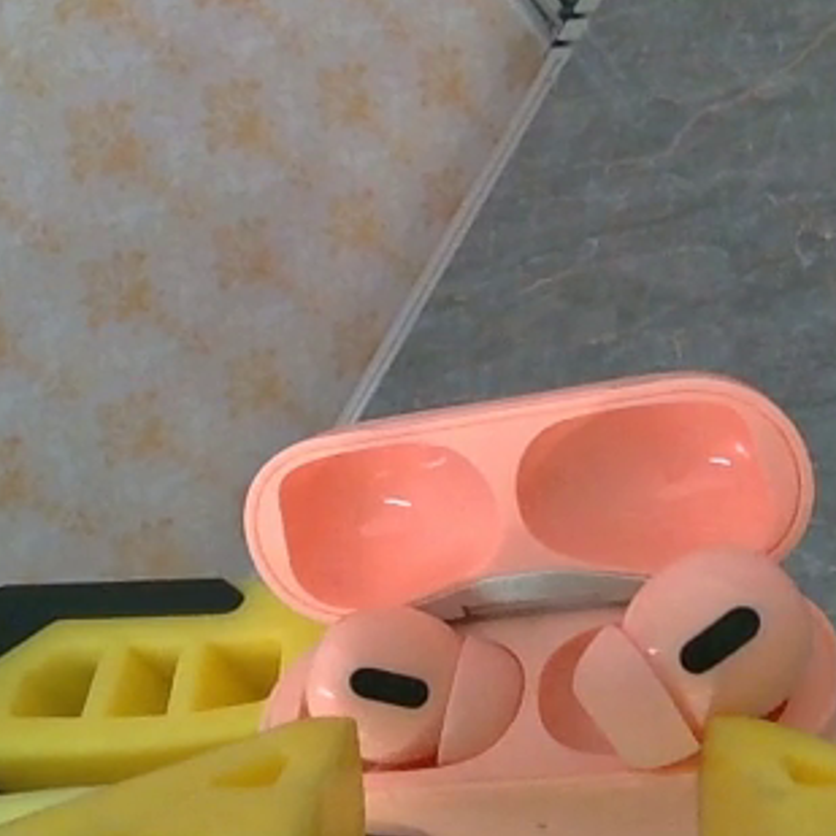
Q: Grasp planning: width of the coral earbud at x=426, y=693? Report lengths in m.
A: 0.020 m
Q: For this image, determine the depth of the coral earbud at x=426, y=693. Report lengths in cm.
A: 10.5 cm
